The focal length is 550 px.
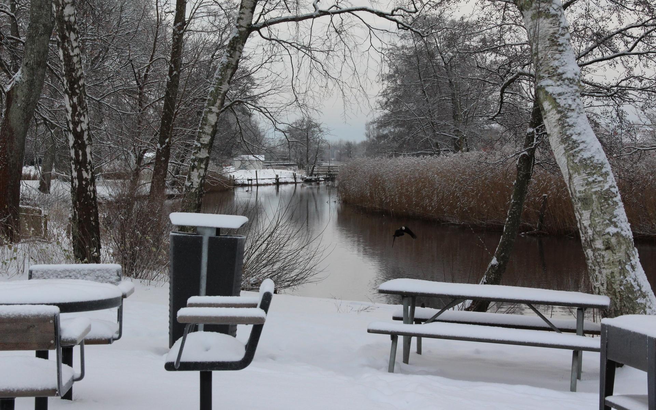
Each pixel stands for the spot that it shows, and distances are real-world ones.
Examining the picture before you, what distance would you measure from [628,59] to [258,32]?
528cm

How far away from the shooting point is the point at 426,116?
30.6 meters

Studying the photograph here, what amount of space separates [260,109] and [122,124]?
4010 millimetres

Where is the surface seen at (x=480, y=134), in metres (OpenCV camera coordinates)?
(8.23, -3.80, 29.59)

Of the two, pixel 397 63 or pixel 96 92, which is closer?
pixel 397 63

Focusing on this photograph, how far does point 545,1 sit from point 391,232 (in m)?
13.7

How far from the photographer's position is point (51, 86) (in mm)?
13945

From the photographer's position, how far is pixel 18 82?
9148 mm

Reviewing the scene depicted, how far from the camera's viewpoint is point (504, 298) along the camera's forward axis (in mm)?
4082

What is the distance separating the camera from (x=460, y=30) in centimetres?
827

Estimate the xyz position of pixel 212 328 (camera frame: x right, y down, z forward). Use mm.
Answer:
(-889, 955, 4219)

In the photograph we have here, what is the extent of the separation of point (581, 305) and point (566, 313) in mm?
5111

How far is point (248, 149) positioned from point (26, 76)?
15.4 ft

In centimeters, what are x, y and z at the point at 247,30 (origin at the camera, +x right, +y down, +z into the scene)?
(-114, -247, 775)

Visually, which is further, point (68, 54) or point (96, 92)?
point (96, 92)

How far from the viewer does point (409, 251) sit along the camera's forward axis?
571 inches

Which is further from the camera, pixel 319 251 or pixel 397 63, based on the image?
pixel 319 251

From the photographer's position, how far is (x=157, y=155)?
1086 centimetres

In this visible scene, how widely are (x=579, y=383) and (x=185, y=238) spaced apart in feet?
10.4

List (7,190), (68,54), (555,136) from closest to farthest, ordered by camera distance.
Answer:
(555,136), (68,54), (7,190)

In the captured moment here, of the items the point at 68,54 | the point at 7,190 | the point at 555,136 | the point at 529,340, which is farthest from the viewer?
the point at 7,190

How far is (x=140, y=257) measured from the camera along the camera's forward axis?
8.06m

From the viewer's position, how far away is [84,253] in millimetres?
7789
